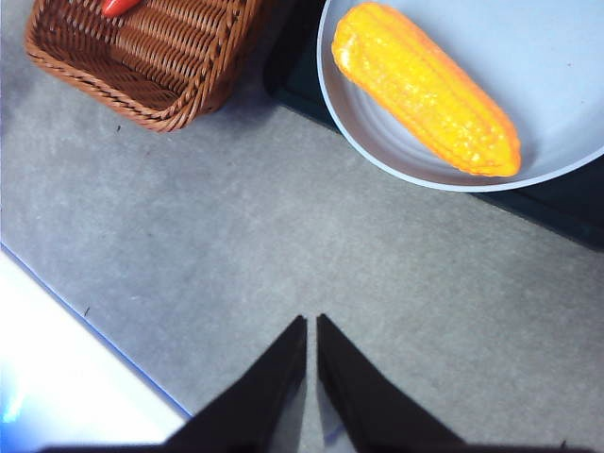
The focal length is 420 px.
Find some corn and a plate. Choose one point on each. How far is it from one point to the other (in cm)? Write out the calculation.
Corn: pixel (425, 87), depth: about 23.0 cm
Plate: pixel (557, 57), depth: about 24.9 cm
Difference in the image plane: about 8.5 cm
Depth difference = 24.9 - 23.0 = 1.9 cm
Distance = sqrt(difference in the image plane^2 + depth difference^2) = sqrt(8.5^2 + 1.9^2) = 8.7 cm
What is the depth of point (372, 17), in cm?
24.7
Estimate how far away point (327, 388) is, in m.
0.092
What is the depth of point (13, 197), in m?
0.413
